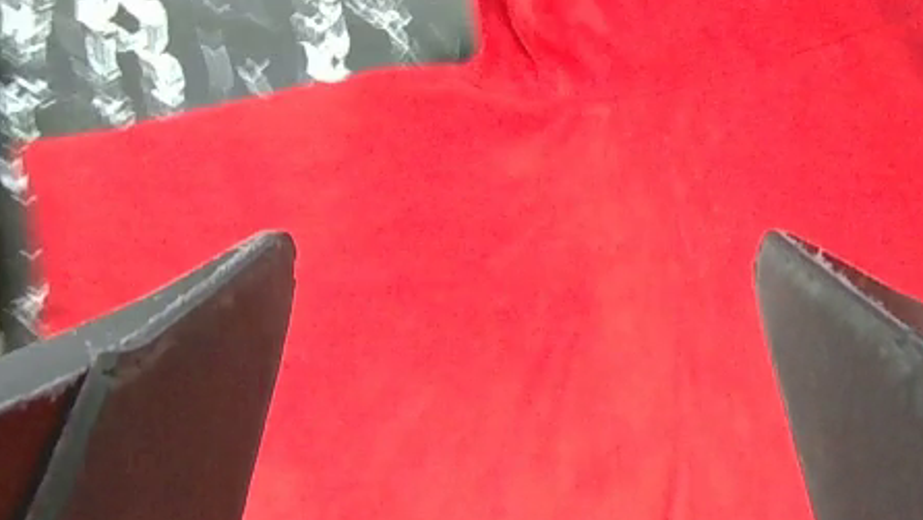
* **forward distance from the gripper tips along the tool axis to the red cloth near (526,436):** 63 millimeters
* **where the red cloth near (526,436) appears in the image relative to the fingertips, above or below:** below
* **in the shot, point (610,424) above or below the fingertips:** below
